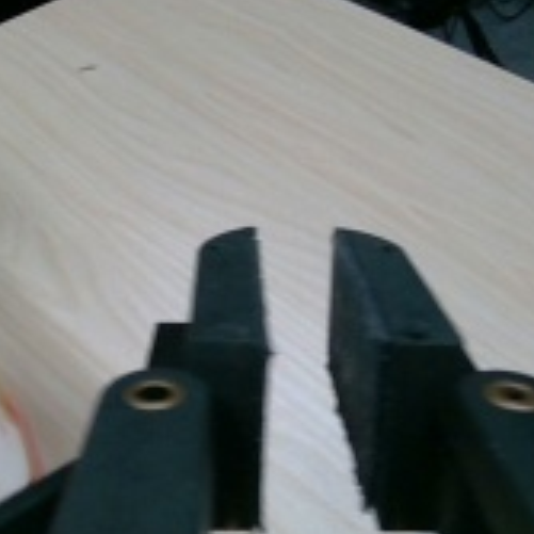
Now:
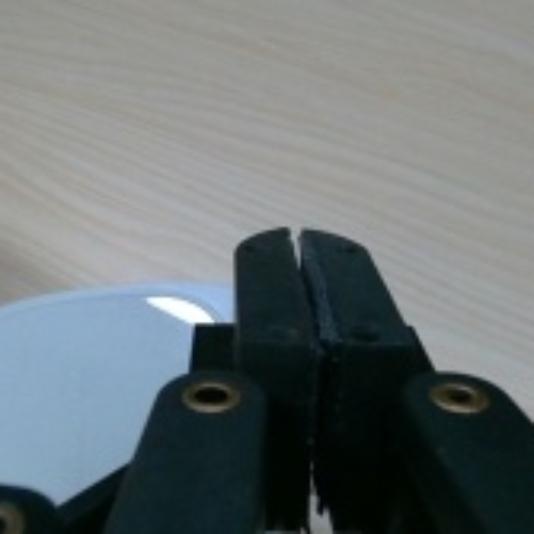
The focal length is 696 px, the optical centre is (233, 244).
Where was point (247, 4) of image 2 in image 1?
[395, 161]
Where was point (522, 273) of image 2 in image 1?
out of view
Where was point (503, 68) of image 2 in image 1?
out of view
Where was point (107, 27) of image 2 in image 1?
[249, 160]
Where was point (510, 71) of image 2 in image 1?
out of view
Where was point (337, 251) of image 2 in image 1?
on the gripper
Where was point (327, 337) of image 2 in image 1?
on the gripper
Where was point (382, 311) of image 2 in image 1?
on the gripper
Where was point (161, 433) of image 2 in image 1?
on the gripper
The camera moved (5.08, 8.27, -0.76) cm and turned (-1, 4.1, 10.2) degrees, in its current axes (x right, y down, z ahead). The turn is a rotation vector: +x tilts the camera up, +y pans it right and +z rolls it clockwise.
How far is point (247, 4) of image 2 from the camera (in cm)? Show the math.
Match in image 1: (395, 161)
Lens distortion: small
Without the rotation = (395, 161) rotated by (1, -4.1, -10.2) degrees = (326, 127)
Disparity in y = 127 - 4 = 123 px
Pixels from centre = 127 - 244 = -117 px
Depth = (focal length × move down - pixels from centre × move ahead) / disparity = (696 × 8.27 - (-117) × (-0.76)) / 123 = (5755.92 - 88.92) / 123 = 5667 / 123 = 46.1 cm
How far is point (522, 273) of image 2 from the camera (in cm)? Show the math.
Match in image 1: out of view, so can't triangulate
Depth by eye ≈ 30.3 cm
